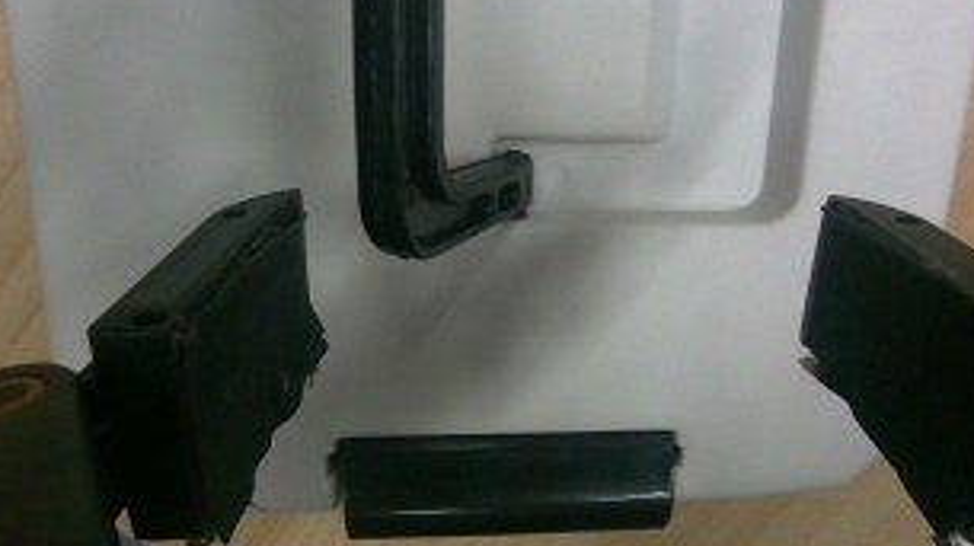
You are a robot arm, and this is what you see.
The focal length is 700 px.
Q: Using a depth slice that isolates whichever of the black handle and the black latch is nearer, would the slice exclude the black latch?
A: yes
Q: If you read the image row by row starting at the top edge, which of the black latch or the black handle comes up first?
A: the black handle
